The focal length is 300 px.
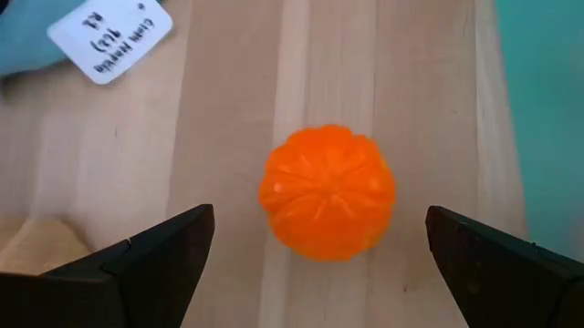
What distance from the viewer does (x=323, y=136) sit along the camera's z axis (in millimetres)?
105

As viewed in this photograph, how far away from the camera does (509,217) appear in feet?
0.417

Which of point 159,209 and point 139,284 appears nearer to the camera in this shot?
point 139,284

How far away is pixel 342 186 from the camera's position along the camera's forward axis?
3.78 inches

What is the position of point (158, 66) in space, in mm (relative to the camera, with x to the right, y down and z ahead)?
(-67, -50, 145)

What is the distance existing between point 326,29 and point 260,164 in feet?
0.243

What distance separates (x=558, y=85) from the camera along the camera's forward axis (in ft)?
0.438

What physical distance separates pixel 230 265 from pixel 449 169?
10.5 centimetres

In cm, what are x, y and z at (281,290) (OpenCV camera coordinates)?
(-0.5, 5.1, 12.3)

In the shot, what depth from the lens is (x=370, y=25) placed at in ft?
0.471

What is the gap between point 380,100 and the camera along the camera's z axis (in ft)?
0.450

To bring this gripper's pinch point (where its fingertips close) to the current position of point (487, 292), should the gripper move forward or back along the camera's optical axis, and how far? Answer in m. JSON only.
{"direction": "back", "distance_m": 0.033}

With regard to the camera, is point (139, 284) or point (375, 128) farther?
point (375, 128)

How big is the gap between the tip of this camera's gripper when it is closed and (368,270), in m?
0.035

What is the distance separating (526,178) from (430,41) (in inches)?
2.99

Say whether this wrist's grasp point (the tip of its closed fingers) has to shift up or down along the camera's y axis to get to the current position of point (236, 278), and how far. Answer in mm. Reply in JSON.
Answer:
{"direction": "down", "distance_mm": 28}

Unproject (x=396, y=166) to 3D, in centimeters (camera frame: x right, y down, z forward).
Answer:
(4.6, 0.0, 13.2)

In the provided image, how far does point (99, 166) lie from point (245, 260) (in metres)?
0.080

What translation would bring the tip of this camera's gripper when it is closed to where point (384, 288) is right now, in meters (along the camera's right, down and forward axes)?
(0.027, 0.031, 0.013)

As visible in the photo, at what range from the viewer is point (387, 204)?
10.1 centimetres

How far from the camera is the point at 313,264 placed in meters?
0.125

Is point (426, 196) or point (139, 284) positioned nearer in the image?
point (139, 284)

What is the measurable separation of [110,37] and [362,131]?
13.0cm

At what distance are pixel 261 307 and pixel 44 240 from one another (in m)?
0.090

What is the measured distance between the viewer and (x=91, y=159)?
0.136m
